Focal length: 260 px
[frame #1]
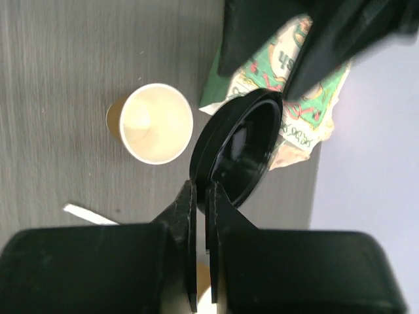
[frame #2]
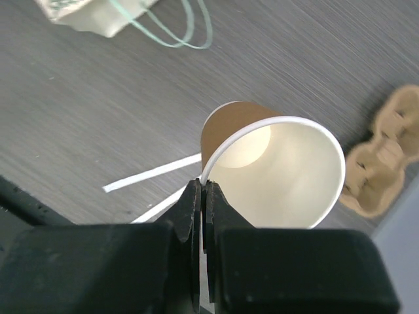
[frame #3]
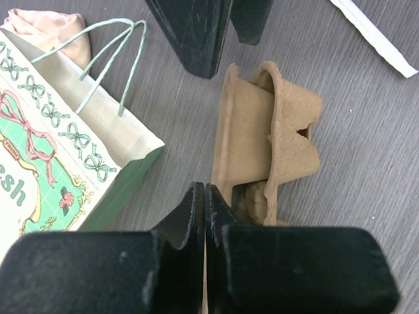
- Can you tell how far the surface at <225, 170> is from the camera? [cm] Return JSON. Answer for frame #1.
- {"result_cm": 18.7}
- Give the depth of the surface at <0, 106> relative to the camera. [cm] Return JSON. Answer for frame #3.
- {"result_cm": 23.7}
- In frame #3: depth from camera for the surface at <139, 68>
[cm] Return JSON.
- {"result_cm": 31.7}
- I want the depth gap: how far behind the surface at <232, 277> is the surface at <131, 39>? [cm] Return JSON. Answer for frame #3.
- {"result_cm": 29.0}
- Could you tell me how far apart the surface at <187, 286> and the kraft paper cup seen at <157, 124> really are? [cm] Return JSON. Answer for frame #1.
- {"result_cm": 26.1}
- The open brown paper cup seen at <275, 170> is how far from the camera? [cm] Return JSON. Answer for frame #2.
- {"result_cm": 20.3}
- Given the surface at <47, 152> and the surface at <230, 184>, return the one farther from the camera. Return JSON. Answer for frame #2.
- {"result": "surface at <47, 152>"}
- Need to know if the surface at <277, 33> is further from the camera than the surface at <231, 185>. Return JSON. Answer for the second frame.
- {"result": true}
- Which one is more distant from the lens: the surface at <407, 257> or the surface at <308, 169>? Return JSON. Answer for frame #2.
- {"result": "surface at <407, 257>"}
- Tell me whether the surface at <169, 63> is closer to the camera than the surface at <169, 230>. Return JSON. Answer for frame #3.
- {"result": false}
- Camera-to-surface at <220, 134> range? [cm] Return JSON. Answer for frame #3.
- {"result_cm": 16.8}
